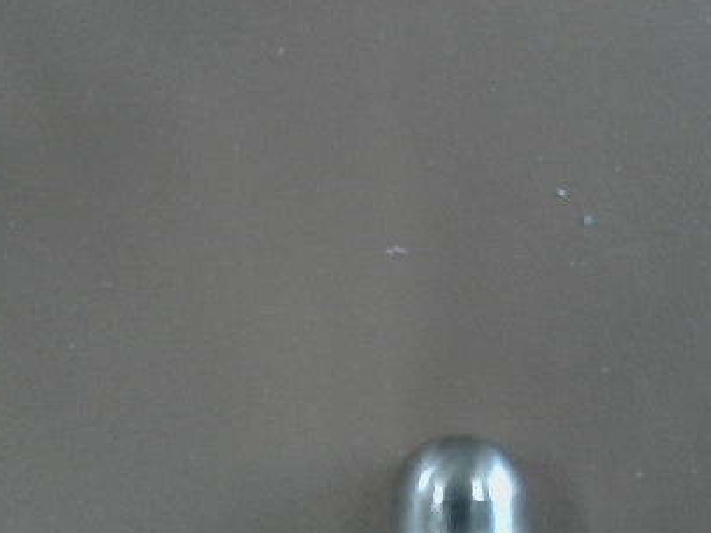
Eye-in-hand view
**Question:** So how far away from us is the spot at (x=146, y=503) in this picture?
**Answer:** 15 centimetres, roughly.

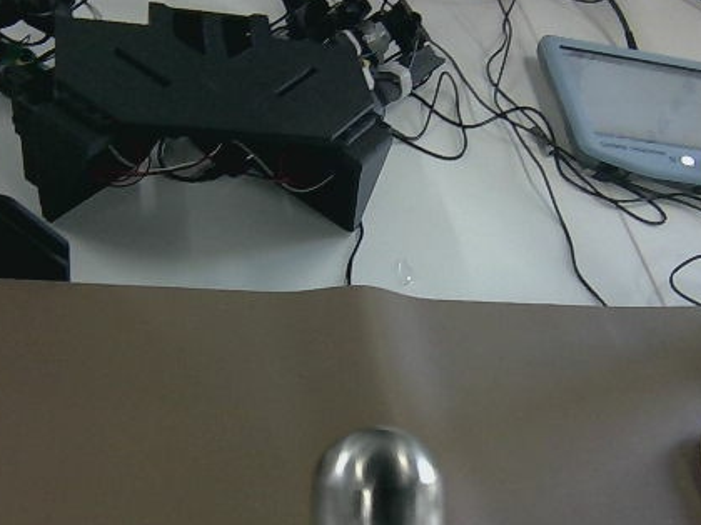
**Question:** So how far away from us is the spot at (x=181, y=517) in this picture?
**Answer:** 40 centimetres, roughly.

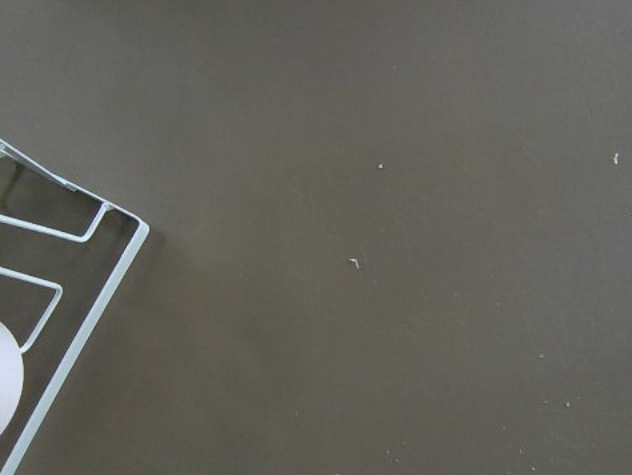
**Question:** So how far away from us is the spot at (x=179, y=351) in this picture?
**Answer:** 37 centimetres, roughly.

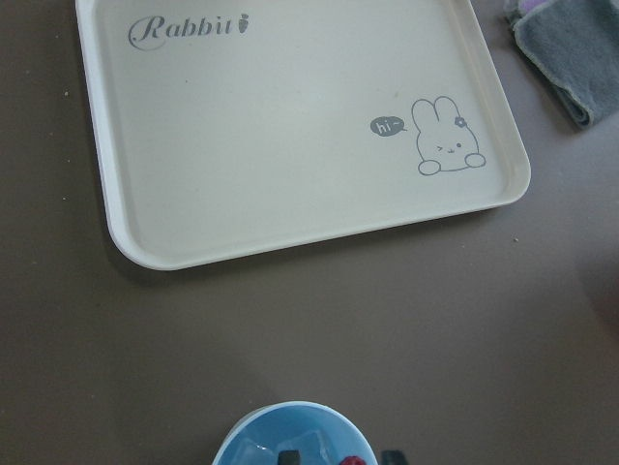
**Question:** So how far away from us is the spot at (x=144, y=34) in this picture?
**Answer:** 32 centimetres, roughly.

